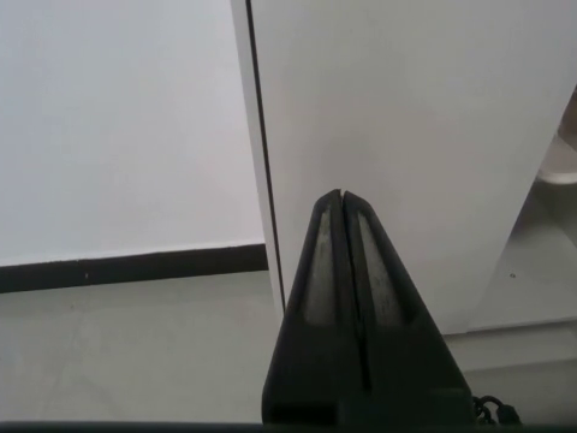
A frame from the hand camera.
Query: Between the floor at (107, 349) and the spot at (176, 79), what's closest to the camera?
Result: the spot at (176, 79)
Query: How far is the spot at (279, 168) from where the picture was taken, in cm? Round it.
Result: 28 cm
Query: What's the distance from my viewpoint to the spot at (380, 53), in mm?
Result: 235 mm
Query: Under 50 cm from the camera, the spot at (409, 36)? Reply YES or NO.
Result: YES
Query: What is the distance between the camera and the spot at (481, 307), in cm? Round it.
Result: 51 cm
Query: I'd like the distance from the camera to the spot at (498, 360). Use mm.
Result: 561 mm
